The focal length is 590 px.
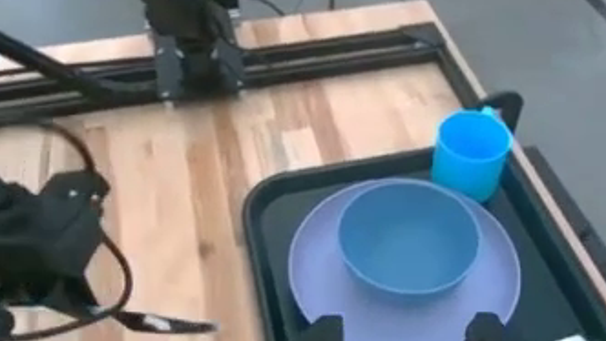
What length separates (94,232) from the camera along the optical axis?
477 mm

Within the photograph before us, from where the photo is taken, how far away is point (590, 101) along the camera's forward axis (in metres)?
2.24

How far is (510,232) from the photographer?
0.70m

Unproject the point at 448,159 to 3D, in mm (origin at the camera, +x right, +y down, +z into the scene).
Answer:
(169, -12, 680)

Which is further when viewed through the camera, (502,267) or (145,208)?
(145,208)

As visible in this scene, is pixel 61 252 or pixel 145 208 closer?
pixel 61 252

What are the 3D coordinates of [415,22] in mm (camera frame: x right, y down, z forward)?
(189, -244, 1007)

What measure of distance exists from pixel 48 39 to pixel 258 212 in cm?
224.6

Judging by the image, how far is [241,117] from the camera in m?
0.87

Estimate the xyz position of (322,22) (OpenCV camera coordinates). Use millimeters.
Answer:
(34, -242, 1015)

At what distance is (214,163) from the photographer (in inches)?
31.65

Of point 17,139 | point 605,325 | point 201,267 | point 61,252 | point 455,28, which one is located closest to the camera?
point 61,252

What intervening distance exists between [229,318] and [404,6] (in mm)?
657

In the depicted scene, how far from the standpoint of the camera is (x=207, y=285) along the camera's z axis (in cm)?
66.6

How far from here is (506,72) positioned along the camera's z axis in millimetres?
2390

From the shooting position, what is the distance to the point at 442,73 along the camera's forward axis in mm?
933

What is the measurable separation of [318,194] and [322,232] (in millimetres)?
90

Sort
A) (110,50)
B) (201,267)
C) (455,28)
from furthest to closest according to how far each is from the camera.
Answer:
(455,28)
(110,50)
(201,267)

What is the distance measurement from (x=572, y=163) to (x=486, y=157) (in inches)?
58.81

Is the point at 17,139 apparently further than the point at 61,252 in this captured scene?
Yes

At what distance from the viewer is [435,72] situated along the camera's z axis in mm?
936

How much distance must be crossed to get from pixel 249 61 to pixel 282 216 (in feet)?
1.02

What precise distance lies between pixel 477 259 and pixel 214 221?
0.32m
